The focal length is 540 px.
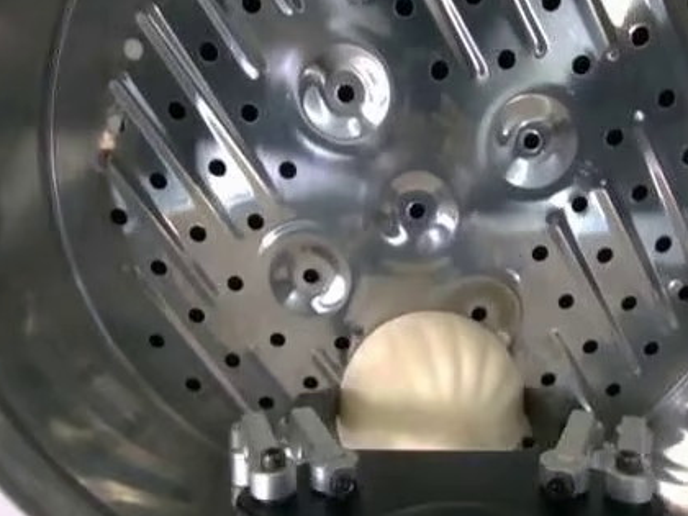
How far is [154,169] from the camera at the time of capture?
0.217m

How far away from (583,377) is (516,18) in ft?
0.486

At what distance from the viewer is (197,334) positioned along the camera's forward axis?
9.25 inches

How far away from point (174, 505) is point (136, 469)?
1.9cm

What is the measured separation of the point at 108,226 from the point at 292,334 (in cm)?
8.4

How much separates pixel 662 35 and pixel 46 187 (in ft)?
0.757

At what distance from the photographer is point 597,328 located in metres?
0.215

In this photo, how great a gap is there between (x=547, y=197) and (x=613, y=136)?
34 millimetres

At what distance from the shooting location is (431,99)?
197 mm

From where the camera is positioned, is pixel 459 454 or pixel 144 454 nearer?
pixel 459 454

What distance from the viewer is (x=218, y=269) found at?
0.227 m

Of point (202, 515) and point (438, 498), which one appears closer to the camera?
point (438, 498)

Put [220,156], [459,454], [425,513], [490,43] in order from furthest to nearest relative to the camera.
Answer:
[220,156], [490,43], [459,454], [425,513]

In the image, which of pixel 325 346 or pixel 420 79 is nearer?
pixel 420 79

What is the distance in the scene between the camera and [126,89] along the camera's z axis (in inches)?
8.22

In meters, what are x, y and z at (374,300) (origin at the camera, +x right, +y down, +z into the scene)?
(0.013, 0.018, 0.222)

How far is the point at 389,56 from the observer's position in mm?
195

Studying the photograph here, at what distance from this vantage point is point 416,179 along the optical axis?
0.205m

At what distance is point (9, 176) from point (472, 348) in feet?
0.594

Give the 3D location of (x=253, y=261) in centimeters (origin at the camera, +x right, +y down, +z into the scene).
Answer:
(-3.6, 0.1, 22.4)

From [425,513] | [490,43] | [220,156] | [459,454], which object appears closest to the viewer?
[425,513]

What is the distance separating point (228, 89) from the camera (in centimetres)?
20.5

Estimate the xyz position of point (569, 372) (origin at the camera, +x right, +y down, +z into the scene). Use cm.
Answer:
(9.8, 5.0, 22.2)
